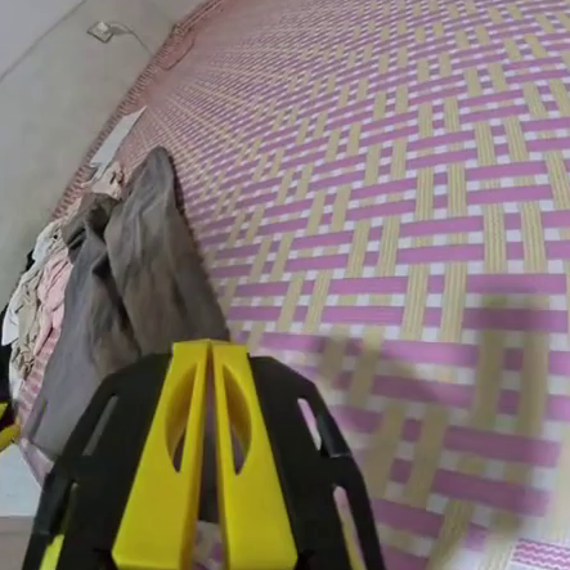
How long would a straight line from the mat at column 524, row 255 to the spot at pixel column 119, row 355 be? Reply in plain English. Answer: As the crow flies, the mat at column 524, row 255 to the spot at pixel column 119, row 355 is 453 mm.
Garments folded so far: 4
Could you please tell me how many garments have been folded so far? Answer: 4 garments
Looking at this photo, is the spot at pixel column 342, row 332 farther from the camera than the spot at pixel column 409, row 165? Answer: No.
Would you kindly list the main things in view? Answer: Gripper, patterned mat, pile of fabric, wall, cable
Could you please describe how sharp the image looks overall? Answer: Slightly soft and blurry
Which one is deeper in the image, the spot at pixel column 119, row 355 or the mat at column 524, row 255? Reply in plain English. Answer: Out of the mat at column 524, row 255 and the spot at pixel column 119, row 355, the one further from the camera is the spot at pixel column 119, row 355.
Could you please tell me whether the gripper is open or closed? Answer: Closed, or very nearly so
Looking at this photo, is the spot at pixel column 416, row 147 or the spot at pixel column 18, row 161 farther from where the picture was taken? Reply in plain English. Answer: Of the spot at pixel column 416, row 147 and the spot at pixel column 18, row 161, the one with the larger depth is the spot at pixel column 18, row 161.
